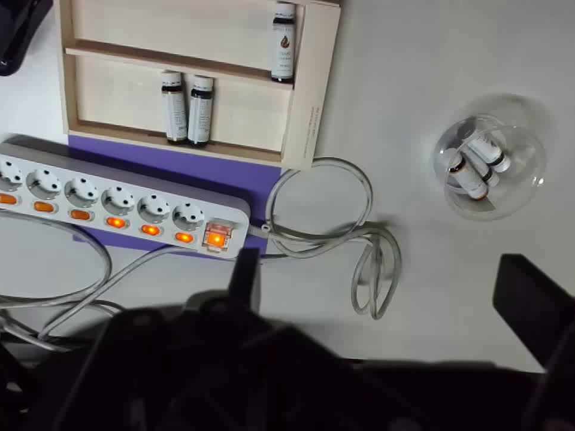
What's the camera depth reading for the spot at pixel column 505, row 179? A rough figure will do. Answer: around 57 centimetres
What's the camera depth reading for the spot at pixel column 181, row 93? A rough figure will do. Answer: around 50 centimetres
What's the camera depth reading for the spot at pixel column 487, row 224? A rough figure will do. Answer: around 61 centimetres
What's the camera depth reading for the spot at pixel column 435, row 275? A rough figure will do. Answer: around 65 centimetres
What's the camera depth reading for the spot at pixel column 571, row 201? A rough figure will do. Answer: around 60 centimetres
